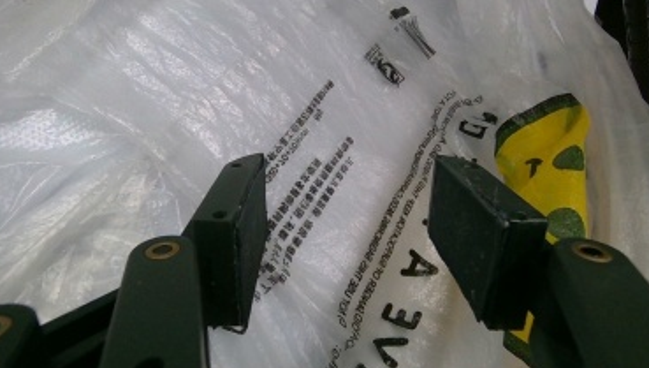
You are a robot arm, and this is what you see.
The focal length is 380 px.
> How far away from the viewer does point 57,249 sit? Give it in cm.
Roughly 9.6 cm
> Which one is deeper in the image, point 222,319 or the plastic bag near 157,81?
The plastic bag near 157,81
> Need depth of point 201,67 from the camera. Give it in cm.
Roughly 13.1 cm
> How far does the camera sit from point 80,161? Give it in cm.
Roughly 10.4 cm
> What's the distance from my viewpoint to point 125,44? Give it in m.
Roughly 0.120 m
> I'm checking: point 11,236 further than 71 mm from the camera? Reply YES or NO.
YES
